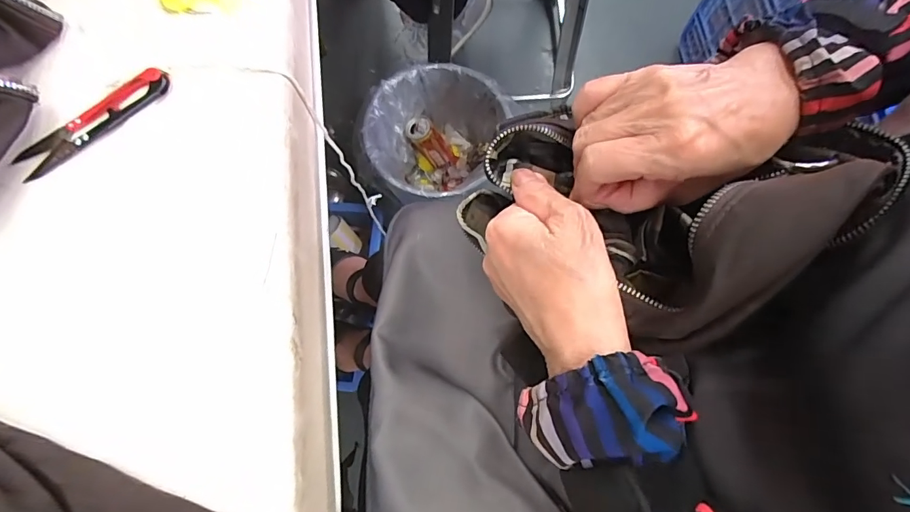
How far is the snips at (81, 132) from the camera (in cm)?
27.6
